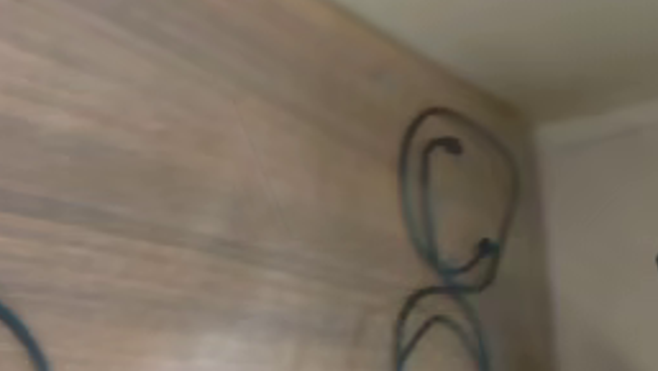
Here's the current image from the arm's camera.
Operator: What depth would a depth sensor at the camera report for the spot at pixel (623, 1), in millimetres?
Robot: 715 mm
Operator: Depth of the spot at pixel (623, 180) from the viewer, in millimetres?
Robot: 931 mm
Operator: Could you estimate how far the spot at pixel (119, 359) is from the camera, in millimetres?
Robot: 479 mm
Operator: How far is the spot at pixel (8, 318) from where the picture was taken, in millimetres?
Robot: 431 mm
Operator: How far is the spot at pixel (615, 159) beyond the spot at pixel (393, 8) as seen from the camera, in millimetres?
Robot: 215 mm
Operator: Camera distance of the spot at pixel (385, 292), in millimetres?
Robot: 698 mm
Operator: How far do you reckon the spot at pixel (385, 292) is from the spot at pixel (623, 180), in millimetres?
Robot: 385 mm
